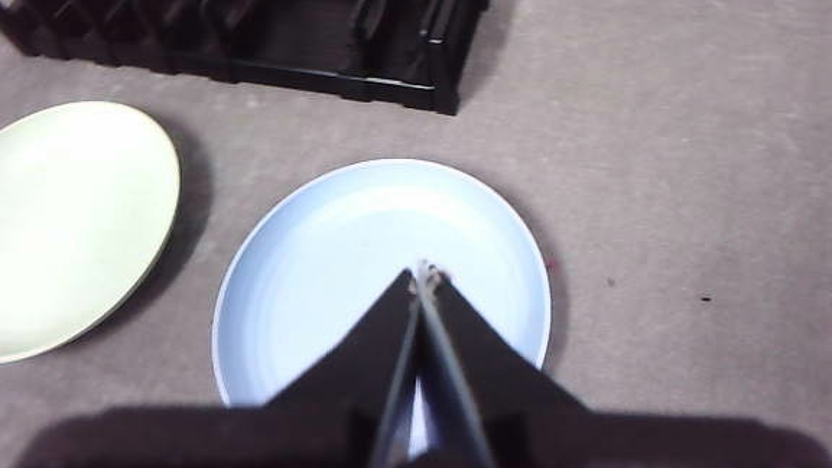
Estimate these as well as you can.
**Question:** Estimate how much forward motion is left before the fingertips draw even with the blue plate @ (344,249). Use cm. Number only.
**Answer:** 26.6

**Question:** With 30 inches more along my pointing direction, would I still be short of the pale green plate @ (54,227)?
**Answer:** No.

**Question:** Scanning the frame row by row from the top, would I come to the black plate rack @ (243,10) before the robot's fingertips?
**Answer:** Yes.

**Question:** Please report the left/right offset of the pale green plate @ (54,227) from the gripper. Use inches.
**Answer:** 10.6 to the left

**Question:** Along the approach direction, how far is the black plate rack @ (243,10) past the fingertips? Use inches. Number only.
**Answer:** 16.7

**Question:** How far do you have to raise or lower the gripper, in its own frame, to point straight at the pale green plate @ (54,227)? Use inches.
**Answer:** 5.8 down

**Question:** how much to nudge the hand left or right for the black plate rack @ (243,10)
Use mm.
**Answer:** 149 to the left

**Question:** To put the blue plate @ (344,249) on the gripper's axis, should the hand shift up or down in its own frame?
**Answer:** down

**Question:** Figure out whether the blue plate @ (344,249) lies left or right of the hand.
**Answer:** left

